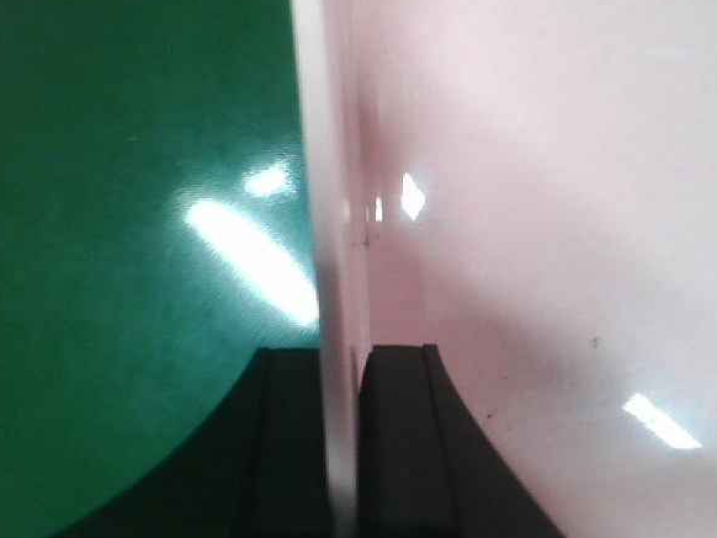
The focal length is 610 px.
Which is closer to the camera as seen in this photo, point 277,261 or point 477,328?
point 477,328

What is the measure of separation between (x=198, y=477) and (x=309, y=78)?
0.149 m

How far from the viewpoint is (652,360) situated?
196mm

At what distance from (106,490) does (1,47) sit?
0.211m

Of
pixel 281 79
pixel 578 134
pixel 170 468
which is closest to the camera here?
pixel 170 468

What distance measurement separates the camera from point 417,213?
0.201 m

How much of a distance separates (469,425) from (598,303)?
0.125 metres

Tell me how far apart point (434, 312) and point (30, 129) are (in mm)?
211

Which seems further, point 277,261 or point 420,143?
point 277,261

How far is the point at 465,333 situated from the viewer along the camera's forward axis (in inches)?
7.95

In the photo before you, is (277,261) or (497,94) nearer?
(497,94)

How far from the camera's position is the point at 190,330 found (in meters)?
0.282

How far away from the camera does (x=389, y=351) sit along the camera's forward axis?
0.104m

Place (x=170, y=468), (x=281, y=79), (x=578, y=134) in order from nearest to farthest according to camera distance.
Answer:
(x=170, y=468), (x=578, y=134), (x=281, y=79)

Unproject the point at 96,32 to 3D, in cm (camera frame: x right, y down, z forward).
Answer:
(-12.3, -11.1, 28.2)

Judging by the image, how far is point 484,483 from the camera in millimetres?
75

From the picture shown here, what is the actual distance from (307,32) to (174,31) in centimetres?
11.4

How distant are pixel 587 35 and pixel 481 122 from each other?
0.134ft

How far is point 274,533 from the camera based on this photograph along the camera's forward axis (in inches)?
2.74

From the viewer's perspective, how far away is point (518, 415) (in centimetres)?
20.2

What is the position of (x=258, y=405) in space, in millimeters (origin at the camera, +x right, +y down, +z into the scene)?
(-14, 20, 89)

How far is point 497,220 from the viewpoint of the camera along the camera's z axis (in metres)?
0.199

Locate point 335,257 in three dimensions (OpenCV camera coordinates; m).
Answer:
(-0.007, -0.003, 0.179)
